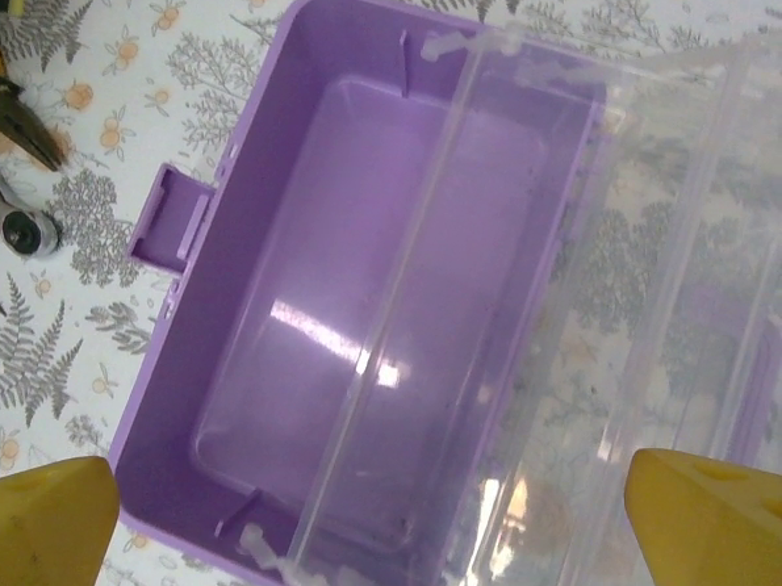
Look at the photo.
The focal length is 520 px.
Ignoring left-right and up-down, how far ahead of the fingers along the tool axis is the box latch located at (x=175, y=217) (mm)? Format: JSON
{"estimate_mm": 168}

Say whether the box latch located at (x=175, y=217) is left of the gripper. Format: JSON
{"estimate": true}

